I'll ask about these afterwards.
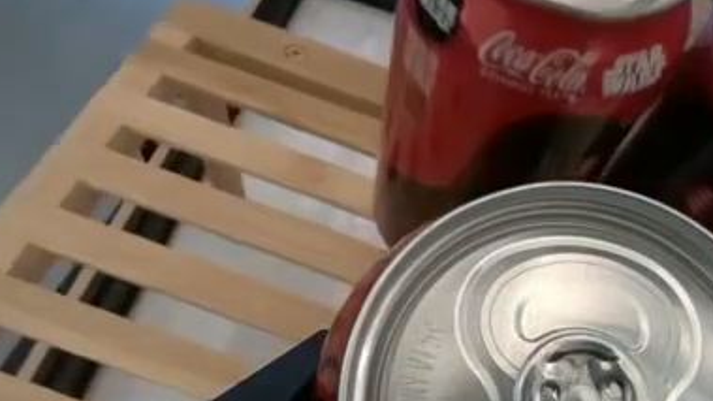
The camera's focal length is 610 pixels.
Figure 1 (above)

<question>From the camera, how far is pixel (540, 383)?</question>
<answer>69 mm.</answer>
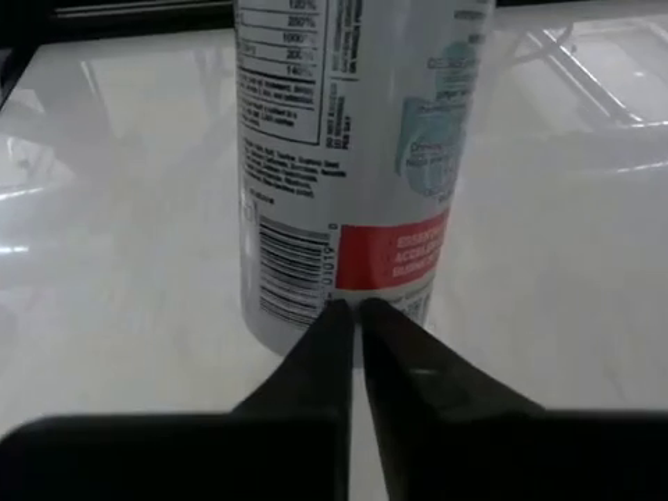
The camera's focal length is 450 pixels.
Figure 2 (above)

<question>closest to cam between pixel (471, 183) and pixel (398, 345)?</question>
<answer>Pixel (398, 345).</answer>
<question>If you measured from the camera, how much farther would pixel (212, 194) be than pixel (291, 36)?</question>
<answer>161 mm.</answer>
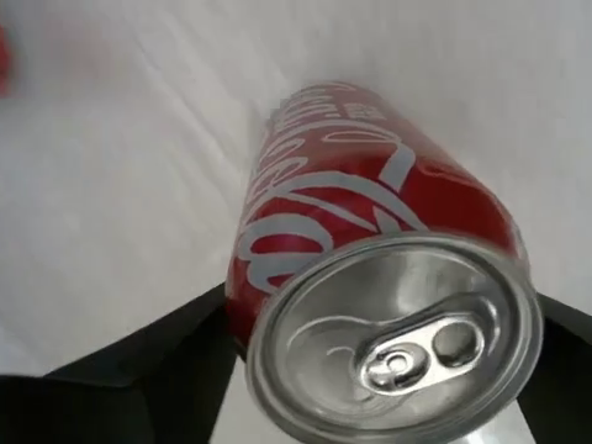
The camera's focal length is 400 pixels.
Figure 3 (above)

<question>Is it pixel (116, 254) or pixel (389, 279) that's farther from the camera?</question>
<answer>Pixel (116, 254).</answer>
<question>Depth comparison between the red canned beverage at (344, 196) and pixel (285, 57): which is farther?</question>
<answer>Pixel (285, 57).</answer>
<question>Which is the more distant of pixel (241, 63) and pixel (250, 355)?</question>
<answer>Pixel (241, 63).</answer>
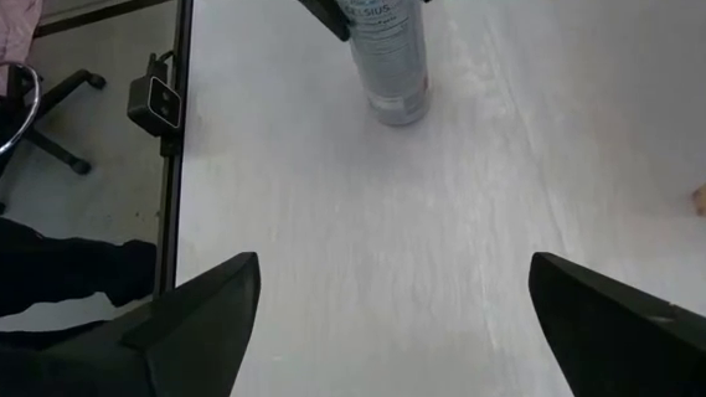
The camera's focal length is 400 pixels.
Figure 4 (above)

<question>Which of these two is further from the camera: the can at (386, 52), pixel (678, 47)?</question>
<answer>Pixel (678, 47).</answer>
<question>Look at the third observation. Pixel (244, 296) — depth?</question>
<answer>78 mm.</answer>
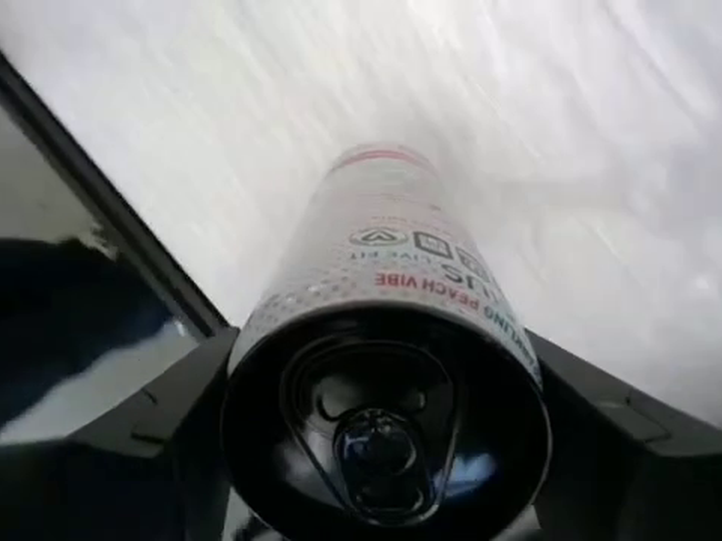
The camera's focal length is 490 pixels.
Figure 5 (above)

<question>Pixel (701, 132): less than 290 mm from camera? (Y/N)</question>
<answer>Y.</answer>
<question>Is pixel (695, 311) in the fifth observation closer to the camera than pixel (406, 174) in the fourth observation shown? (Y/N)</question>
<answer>Y.</answer>
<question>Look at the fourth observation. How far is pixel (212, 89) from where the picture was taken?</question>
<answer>461 mm.</answer>
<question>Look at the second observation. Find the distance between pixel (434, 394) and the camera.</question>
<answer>65 mm.</answer>
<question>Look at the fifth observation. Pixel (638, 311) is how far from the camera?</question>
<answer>239 mm.</answer>
